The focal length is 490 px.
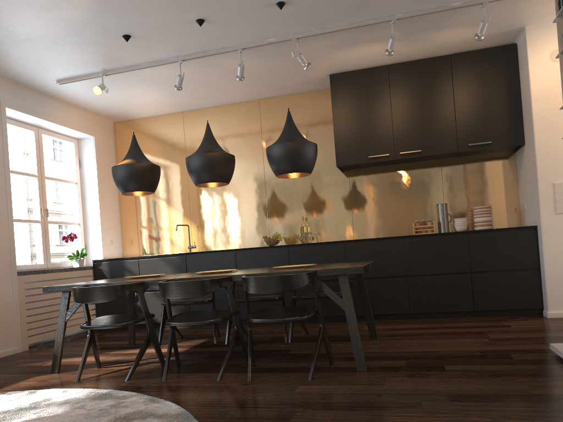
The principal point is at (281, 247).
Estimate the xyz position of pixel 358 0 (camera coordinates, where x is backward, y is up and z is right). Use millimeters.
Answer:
(-3921, 1991, 619)

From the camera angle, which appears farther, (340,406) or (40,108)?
(40,108)

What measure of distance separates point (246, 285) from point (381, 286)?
242 cm

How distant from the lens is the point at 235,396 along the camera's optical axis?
9.17ft

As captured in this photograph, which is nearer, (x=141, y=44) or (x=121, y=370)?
(x=121, y=370)

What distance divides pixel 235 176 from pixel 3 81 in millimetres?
2723

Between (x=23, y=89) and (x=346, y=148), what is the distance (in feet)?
11.6

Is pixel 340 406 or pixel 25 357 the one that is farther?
pixel 25 357

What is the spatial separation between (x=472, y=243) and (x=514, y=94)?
5.29 feet

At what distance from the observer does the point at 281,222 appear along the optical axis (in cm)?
616

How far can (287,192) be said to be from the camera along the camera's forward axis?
6.14m

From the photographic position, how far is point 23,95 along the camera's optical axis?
5.20 metres

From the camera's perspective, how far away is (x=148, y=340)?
3570 millimetres

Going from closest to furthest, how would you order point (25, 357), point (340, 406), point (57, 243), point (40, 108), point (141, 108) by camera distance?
point (340, 406), point (25, 357), point (40, 108), point (141, 108), point (57, 243)

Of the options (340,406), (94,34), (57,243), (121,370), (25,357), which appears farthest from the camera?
(57,243)

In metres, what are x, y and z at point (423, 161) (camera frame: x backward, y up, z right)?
(-5.71, 1.01, 1.66)

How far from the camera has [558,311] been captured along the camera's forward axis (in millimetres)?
4594

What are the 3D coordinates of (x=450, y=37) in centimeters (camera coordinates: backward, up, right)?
(-477, 206, 166)

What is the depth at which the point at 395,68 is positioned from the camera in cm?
532

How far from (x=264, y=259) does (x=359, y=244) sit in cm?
109

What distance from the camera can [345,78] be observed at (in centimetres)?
547

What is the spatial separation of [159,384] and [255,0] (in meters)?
2.96

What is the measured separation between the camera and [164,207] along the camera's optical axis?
6588 mm
